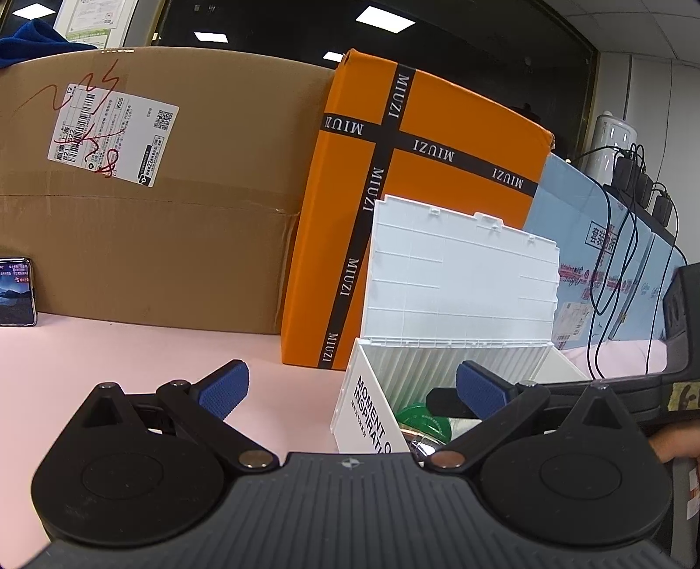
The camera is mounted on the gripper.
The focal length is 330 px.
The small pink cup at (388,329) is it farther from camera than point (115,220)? I can't answer that: there isn't a small pink cup in the photo.
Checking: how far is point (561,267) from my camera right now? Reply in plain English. Relative to the camera, point (561,267) sits at a depth of 38.5 cm.
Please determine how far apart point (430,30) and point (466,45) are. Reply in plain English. The vector from point (430,30) to point (466,45) has a length of 45.9 cm.
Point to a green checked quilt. No green checked quilt in view, so I can't say.
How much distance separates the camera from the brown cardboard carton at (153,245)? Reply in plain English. The camera is separated from the brown cardboard carton at (153,245) by 26.9 cm.
